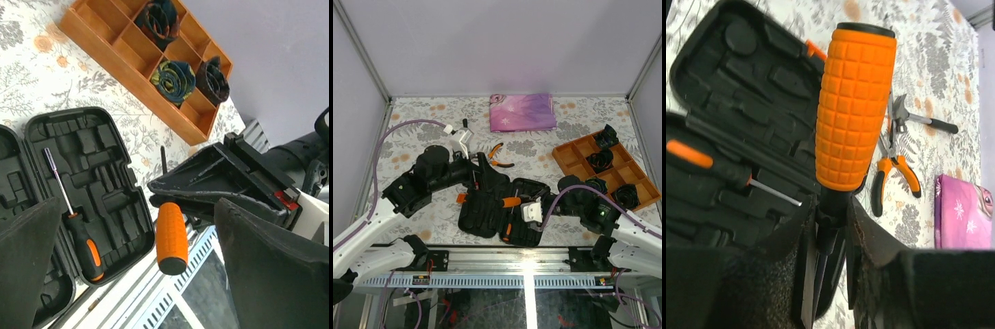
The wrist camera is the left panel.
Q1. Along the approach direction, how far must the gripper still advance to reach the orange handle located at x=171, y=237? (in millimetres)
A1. 11

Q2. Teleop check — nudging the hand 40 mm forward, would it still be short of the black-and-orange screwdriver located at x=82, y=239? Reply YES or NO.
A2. YES

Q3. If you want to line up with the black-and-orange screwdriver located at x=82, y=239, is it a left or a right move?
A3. left

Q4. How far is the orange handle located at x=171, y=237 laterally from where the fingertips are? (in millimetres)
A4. right 26

